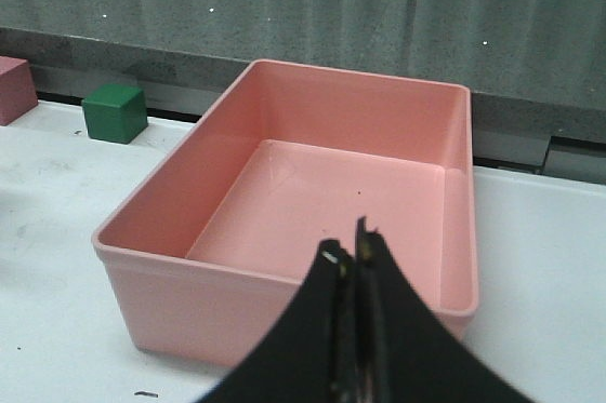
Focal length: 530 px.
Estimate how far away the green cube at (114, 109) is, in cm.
61.2
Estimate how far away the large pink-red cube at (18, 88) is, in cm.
62.1
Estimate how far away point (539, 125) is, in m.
0.578
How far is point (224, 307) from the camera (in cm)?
33.2
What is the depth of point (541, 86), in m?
0.598
